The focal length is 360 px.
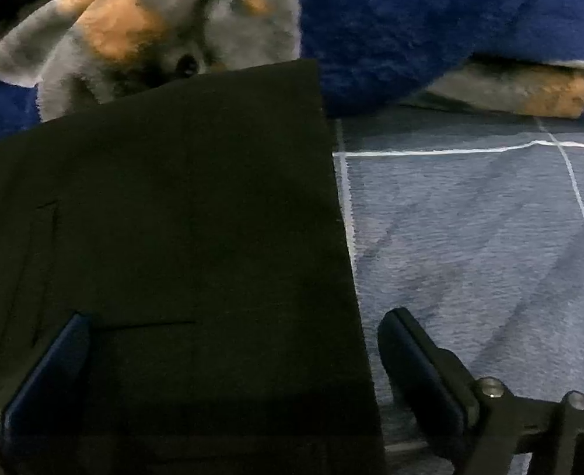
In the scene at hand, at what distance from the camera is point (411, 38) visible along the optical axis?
0.124 m

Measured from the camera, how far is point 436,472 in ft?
0.289

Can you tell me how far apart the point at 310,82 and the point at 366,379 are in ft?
0.308

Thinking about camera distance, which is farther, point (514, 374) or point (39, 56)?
point (39, 56)

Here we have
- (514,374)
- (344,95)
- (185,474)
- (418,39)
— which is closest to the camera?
(185,474)

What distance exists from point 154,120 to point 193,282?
61mm

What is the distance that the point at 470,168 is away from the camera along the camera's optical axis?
0.154 metres

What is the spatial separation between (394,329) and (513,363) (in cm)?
5.2

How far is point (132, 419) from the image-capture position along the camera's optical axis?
0.280ft

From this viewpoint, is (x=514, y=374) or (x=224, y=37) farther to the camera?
(x=224, y=37)

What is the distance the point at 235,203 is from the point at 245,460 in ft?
0.242

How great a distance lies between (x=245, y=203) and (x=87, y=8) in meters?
0.123

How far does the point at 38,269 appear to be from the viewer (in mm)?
107

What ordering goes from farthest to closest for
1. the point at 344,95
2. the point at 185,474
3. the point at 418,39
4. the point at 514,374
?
the point at 344,95, the point at 418,39, the point at 514,374, the point at 185,474

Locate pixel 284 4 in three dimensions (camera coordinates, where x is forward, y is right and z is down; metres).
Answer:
(0.120, 0.000, -0.090)

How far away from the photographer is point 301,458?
0.079 meters

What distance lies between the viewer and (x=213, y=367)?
91 mm

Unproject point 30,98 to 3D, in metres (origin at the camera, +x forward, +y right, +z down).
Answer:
(0.141, -0.135, -0.072)

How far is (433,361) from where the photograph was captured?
8.3 centimetres

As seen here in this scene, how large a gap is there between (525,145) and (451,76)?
57mm

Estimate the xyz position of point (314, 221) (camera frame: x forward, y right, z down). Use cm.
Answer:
(10.3, 0.7, -0.5)

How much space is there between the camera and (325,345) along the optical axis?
9.2 centimetres

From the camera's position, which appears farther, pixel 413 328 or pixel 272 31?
pixel 272 31
